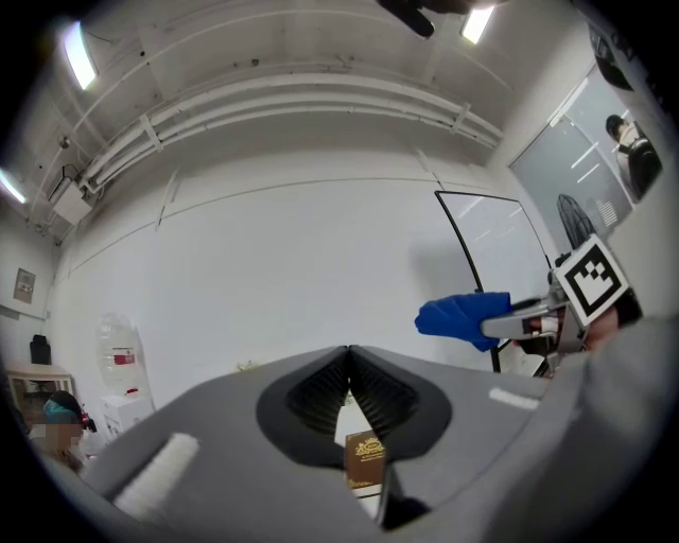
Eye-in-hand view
- cloth visible?
- yes
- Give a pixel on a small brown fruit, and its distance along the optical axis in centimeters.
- I can't spot any small brown fruit.
- Distance from camera: which is greater, the spot at pixel (x=385, y=369) or the spot at pixel (x=411, y=143)? Answer in a sentence.
- That's the spot at pixel (x=411, y=143).
- Please report the distance between the lens and the spot at pixel (x=473, y=261). Tell me briefly.
- Maybe 63.8 centimeters.
